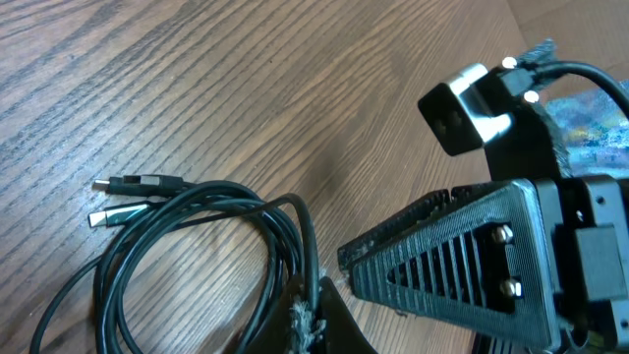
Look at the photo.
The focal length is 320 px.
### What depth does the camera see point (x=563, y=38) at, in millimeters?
716 mm

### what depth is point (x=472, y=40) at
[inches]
21.5 in

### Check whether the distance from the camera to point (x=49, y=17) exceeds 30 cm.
nope

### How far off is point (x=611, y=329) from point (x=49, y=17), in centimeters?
29.8 cm

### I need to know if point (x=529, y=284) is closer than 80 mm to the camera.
nope

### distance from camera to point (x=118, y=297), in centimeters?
16.5 cm

